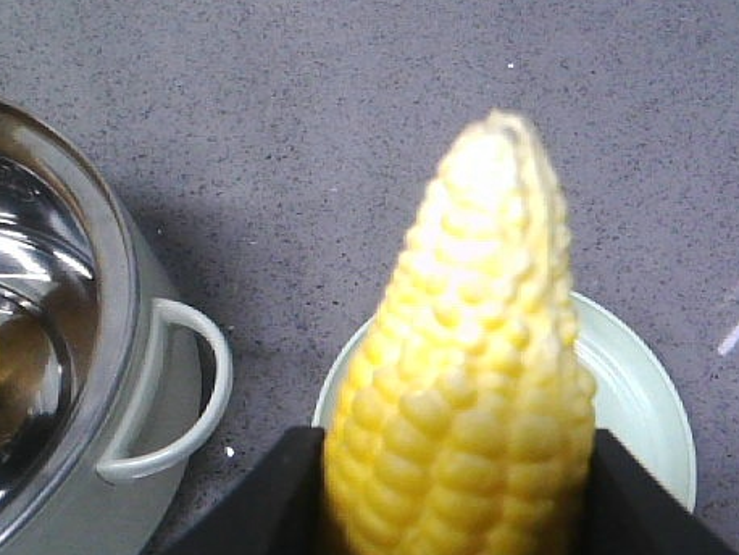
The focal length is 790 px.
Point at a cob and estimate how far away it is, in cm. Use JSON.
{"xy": [457, 450], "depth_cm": 9.5}
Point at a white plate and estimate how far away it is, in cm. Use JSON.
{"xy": [639, 408], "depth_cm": 41.2}
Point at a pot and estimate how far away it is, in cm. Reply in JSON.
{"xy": [55, 481], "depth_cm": 27.8}
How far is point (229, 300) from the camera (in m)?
0.442
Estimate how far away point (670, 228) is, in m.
0.477
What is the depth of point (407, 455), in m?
0.096
